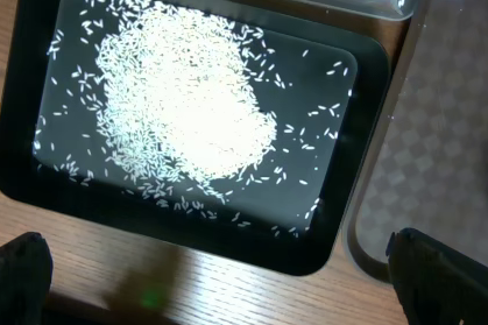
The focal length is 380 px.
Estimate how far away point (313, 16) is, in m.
0.298
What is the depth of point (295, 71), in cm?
30.3
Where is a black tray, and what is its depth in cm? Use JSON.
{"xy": [295, 255], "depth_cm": 31.1}
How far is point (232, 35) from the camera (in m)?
0.302
